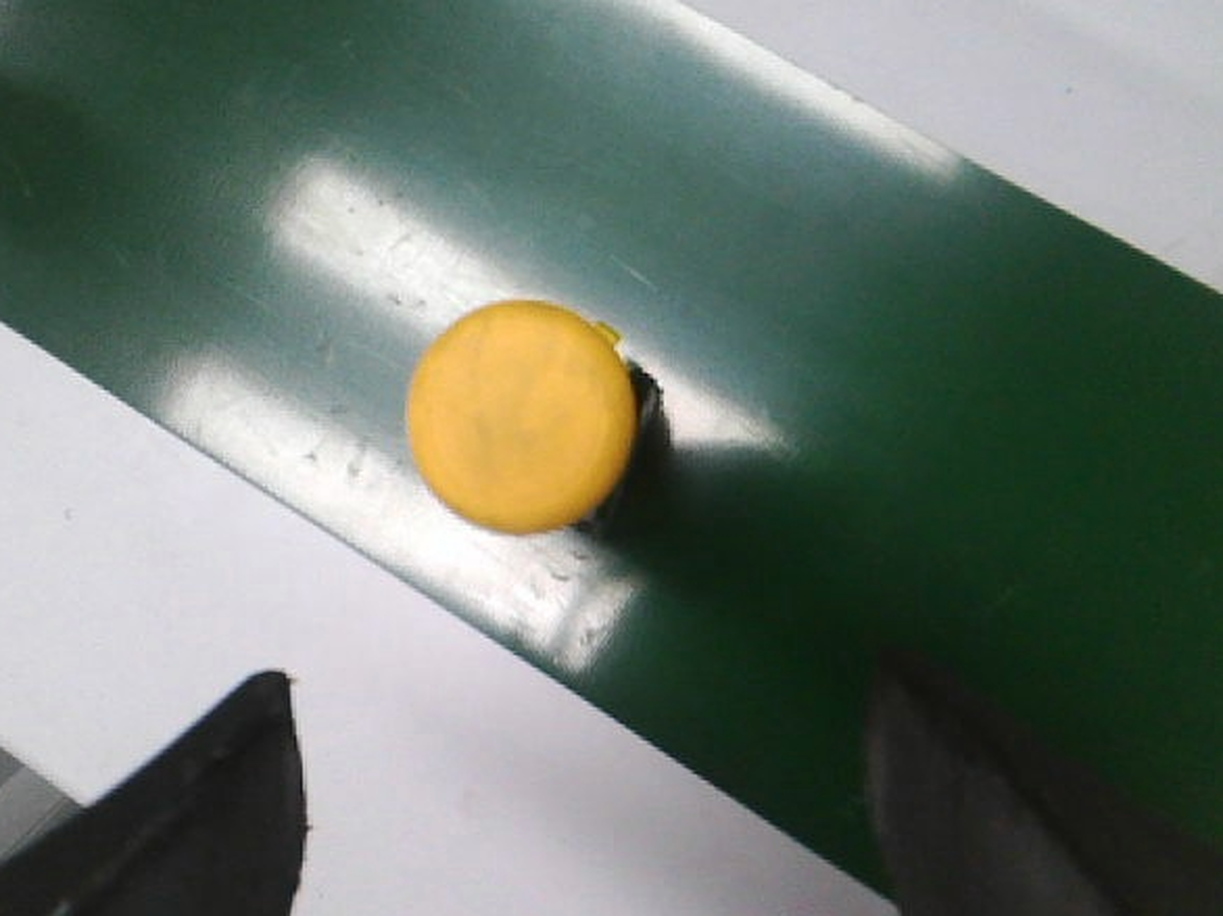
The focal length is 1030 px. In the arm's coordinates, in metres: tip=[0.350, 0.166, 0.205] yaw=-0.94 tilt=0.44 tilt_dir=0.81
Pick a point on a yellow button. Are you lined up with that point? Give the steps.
Yellow button: pixel (522, 395)
Spot straight below the gripper: (638, 637)
Offset right in the picture ≈ -0.013 m
Offset up in the picture ≈ 0.044 m
Picture right, in the arm's axes = (cos(yaw), sin(yaw)) = (cos(-0.94), sin(-0.94)) = (0.590, -0.808)
Picture up, in the arm's axes = (-sin(yaw), cos(yaw)) = (0.808, 0.590)
Move = offset right * picture right + offset up * picture up = -0.013 * (0.590, -0.808) + 0.044 * (0.808, 0.590) = (0.028, 0.036) m
Target = tip + move = (0.350, 0.166) + (0.028, 0.036) = (0.378, 0.202) m
Length of the move = sqrt(0.028^2 + 0.036^2) = 0.046 m
Lined up (within 0.02 m)? 0.046 >= 0.02, so no
